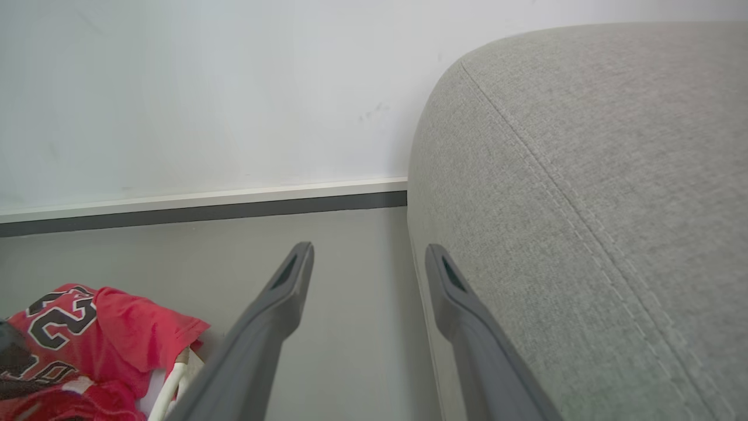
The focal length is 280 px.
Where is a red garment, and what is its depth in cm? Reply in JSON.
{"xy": [100, 334], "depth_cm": 28.0}
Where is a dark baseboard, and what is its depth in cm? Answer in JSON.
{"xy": [390, 199], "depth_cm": 58.0}
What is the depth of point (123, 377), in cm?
29.9
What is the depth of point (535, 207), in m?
0.138
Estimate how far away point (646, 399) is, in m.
0.081
